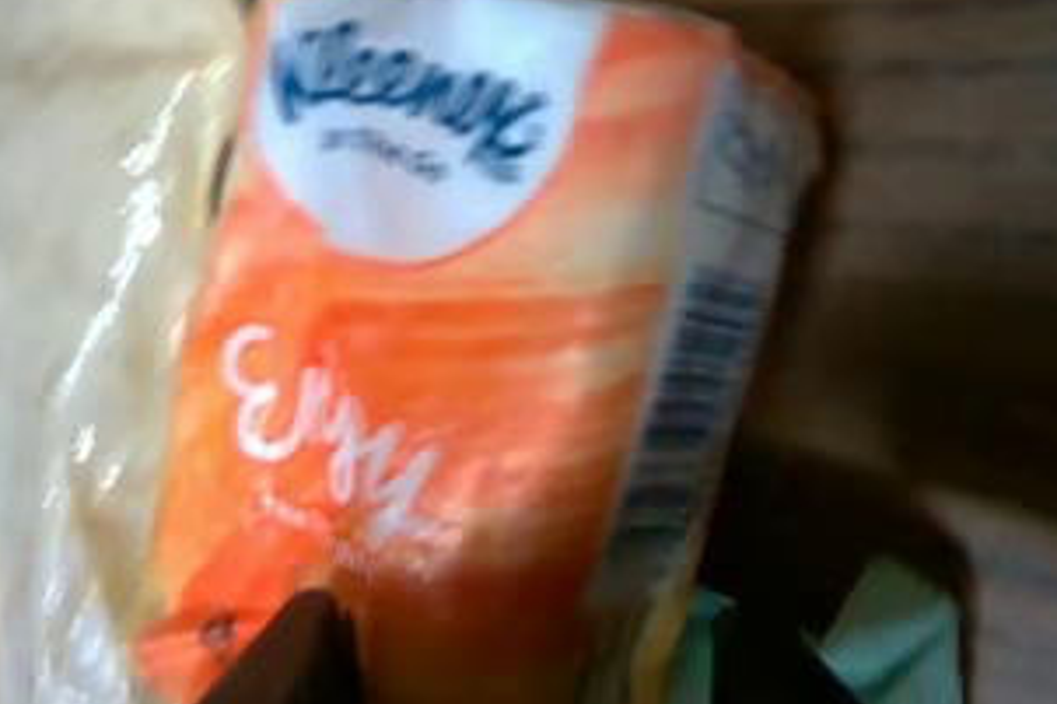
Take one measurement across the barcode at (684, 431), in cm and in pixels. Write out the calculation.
Real size ≈ 2.6 cm
Opposite edges: (639, 583), (732, 274)
Size in the image = √((732 − 639)² + (583 − 274)²) = 323 px
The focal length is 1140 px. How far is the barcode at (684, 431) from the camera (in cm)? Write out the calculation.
Depth = focal length × real size ÷ size in the image = 1140 × 2.6 ÷ 323 = 9.2 cm
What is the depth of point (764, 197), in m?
0.09
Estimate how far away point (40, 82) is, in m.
0.13
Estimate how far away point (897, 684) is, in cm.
10.5
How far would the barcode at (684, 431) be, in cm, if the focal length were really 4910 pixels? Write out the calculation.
Depth = focal length × real size ÷ size in the image = 4910 × 2.6 ÷ 323 = 39.5 cm
